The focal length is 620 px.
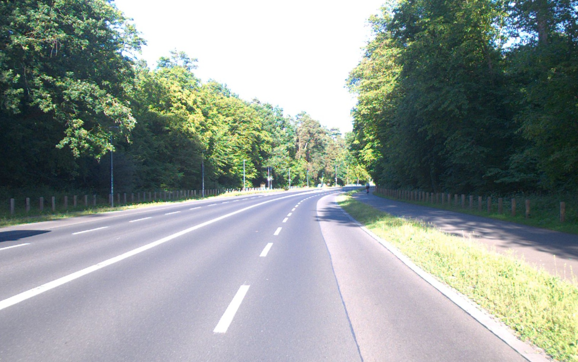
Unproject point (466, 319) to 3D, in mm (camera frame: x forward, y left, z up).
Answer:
(7017, -2046, -1518)

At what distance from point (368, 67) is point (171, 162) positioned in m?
24.5

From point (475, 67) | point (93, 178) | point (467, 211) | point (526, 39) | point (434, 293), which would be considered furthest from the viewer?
point (93, 178)

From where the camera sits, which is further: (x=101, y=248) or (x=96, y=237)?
(x=96, y=237)

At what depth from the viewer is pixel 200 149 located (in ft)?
249

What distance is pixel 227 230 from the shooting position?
64.9ft

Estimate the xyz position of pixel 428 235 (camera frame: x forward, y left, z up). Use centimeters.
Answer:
(1677, -384, -141)

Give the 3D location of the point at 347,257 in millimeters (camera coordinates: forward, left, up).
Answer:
(12875, -1217, -1524)

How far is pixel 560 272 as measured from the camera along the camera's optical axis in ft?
30.4

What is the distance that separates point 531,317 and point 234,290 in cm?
401

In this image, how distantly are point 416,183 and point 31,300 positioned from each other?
50.7 metres

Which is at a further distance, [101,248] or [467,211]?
[467,211]

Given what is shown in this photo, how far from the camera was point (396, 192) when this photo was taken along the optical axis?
58.5 m

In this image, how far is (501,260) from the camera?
10800 millimetres

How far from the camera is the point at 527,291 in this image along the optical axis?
794cm

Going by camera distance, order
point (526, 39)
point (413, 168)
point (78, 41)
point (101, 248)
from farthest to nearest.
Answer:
1. point (413, 168)
2. point (78, 41)
3. point (526, 39)
4. point (101, 248)

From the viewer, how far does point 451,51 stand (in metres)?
34.8

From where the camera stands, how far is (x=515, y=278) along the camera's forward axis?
8.93 meters

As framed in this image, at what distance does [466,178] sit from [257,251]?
26571 millimetres

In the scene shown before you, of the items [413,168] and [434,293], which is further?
[413,168]

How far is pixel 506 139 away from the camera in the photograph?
34.1 meters

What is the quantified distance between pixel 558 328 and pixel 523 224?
15139mm

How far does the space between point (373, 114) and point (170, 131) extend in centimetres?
2415
